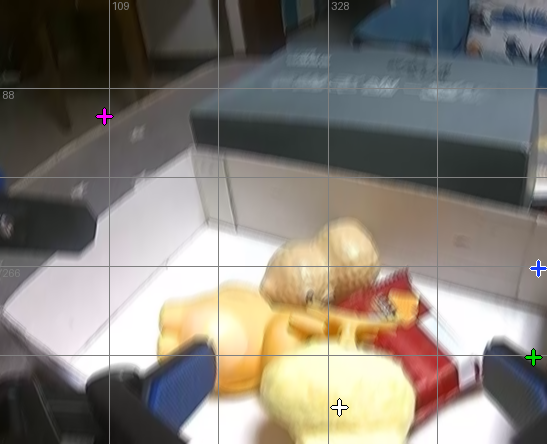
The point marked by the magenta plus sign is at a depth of two hundred sixty-one centimetres.
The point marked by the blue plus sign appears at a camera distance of twenty-three centimetres.
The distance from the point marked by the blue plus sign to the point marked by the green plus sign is five centimetres.
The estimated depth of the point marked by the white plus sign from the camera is seventeen centimetres.
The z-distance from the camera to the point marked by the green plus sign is twenty-two centimetres.
